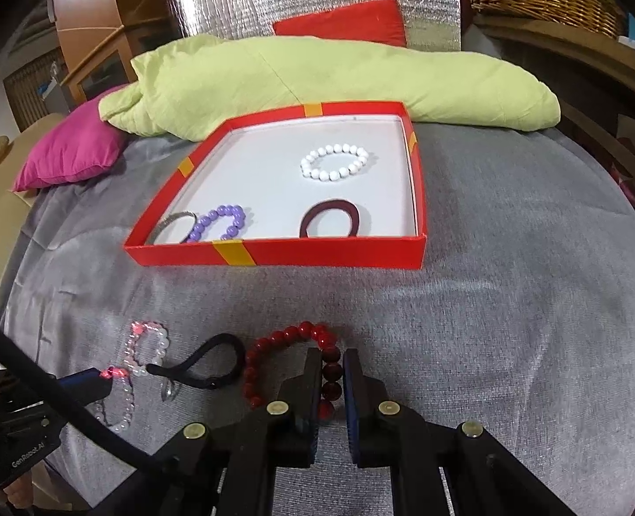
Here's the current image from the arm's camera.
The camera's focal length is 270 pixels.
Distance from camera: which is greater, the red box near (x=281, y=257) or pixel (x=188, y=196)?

Pixel (x=188, y=196)

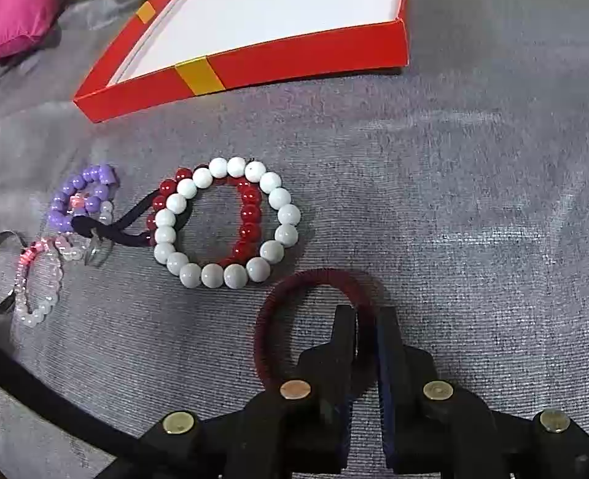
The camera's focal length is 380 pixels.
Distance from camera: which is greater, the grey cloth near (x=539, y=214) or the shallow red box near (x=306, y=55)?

The shallow red box

